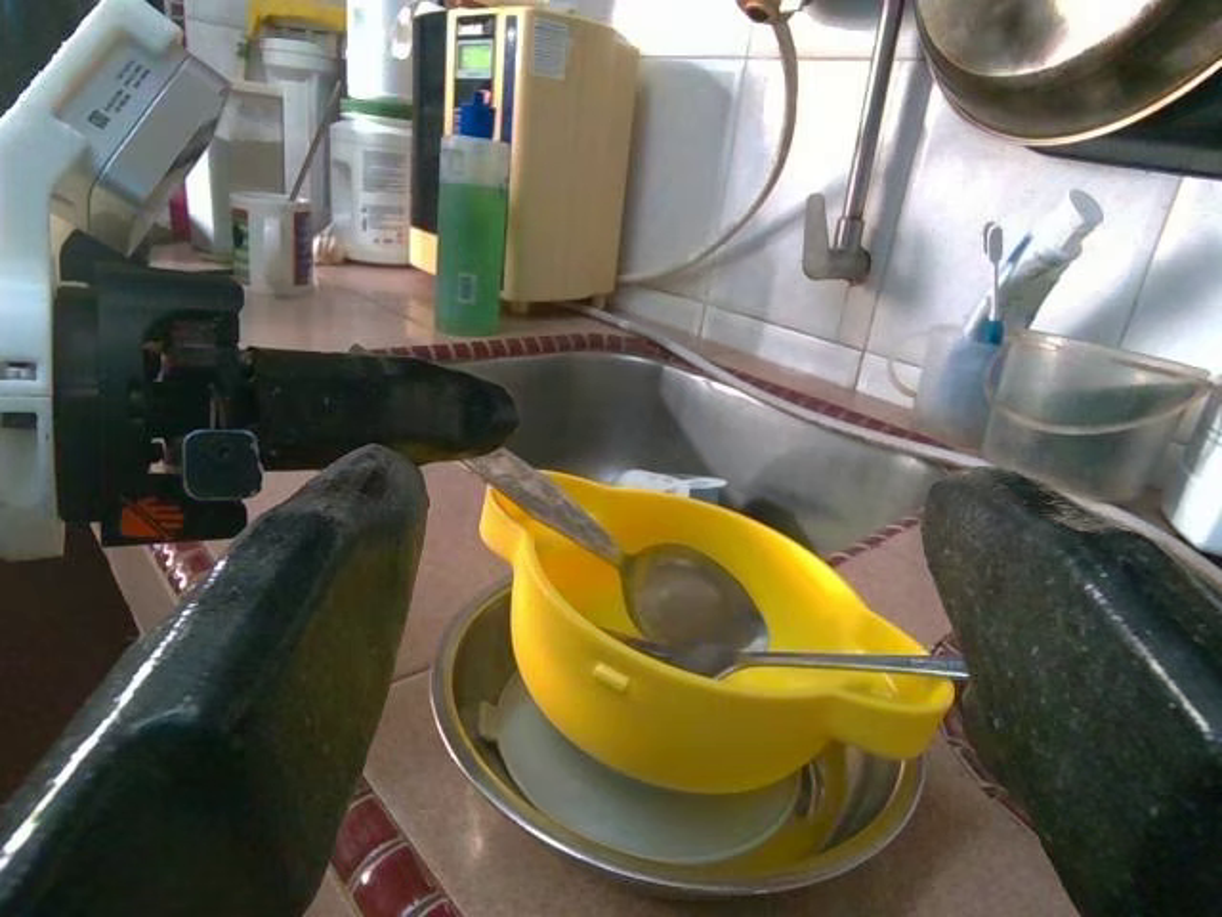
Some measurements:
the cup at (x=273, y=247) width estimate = 0.07 m
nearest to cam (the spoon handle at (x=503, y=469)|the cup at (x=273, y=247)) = The spoon handle
